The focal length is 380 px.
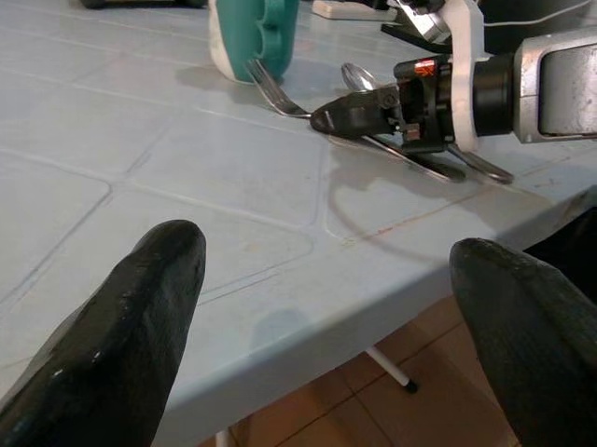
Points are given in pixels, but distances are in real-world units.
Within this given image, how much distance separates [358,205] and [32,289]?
0.514 ft

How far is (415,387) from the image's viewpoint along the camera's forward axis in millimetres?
905

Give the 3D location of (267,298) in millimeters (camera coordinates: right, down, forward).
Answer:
(-14, 31, 154)

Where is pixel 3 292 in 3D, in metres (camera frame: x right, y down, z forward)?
(-0.112, 0.026, 0.141)

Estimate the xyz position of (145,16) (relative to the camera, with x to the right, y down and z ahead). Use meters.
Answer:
(-0.227, -0.299, 0.545)

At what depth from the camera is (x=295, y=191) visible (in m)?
0.22

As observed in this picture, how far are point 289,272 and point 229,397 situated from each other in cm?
5.7

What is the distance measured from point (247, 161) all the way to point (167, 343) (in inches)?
6.97

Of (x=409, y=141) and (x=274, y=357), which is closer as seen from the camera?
(x=274, y=357)

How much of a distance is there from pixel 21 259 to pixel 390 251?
0.16 meters

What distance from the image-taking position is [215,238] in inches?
7.03

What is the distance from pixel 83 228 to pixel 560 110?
23.4cm

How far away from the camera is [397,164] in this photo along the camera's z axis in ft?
0.85

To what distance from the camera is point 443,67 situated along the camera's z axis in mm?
217

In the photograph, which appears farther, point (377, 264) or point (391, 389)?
point (391, 389)

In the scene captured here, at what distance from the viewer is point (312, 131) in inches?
11.28

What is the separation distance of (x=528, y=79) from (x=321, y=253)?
5.29 inches

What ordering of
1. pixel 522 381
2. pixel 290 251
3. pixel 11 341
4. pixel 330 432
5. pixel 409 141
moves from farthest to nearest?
1. pixel 330 432
2. pixel 409 141
3. pixel 290 251
4. pixel 11 341
5. pixel 522 381

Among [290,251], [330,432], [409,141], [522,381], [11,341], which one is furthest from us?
[330,432]

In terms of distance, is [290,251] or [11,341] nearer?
[11,341]

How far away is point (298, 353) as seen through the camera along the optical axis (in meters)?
0.14

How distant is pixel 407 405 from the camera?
875 millimetres

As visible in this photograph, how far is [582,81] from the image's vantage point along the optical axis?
0.18 metres
